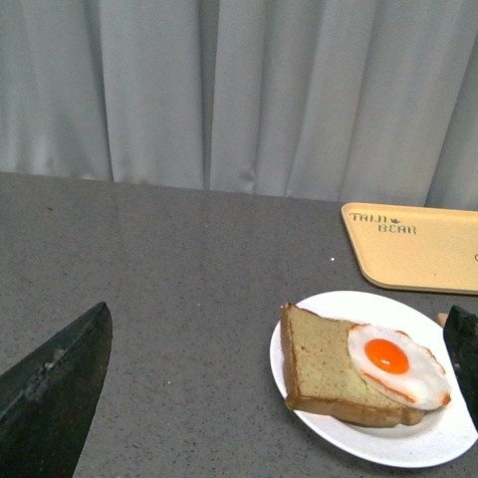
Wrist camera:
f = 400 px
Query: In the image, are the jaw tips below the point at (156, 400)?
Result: no
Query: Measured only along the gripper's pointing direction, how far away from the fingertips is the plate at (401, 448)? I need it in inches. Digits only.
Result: 5
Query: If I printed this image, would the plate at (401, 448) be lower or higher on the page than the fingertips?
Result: lower
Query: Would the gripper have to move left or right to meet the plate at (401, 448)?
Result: right
